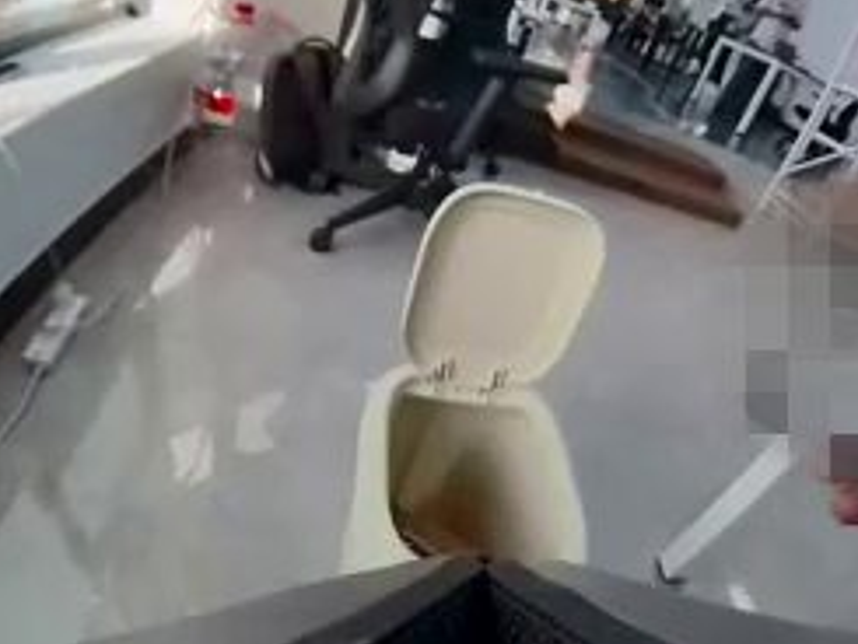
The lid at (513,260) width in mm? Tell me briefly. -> That'd be about 182 millimetres.
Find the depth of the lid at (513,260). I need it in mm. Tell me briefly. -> It's roughly 537 millimetres from the lens.
